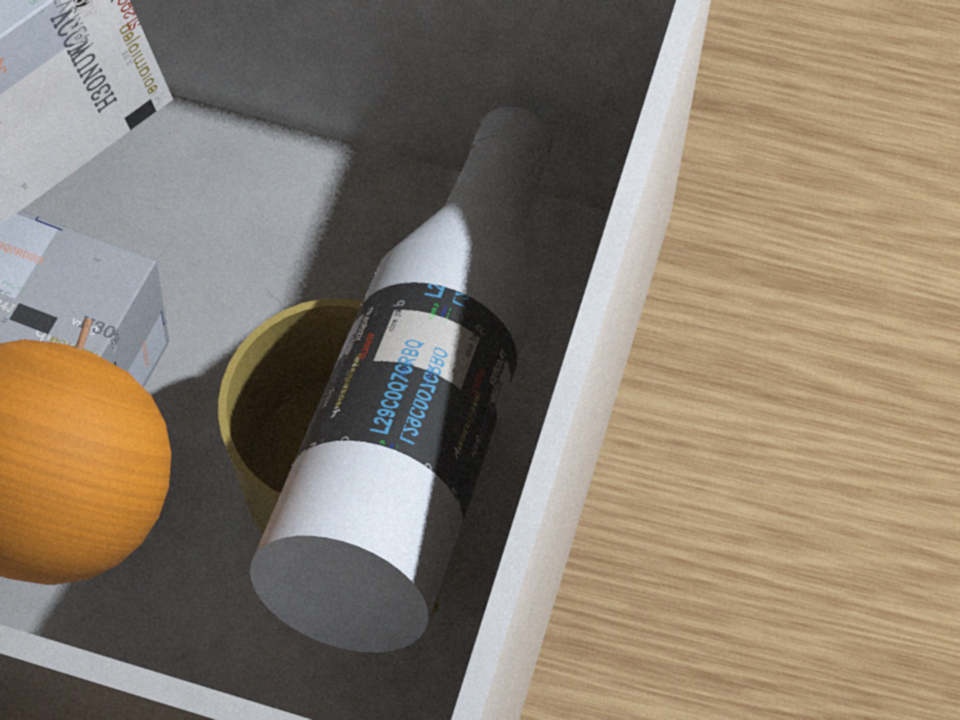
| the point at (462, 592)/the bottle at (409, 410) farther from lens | the point at (462, 592) |
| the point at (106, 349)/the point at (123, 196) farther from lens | the point at (123, 196) |
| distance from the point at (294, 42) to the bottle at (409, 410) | 0.218 m |
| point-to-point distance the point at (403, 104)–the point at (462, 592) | 0.203 m |
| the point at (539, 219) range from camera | 0.866 m |
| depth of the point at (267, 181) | 0.874 m |
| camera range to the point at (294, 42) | 0.813 m |
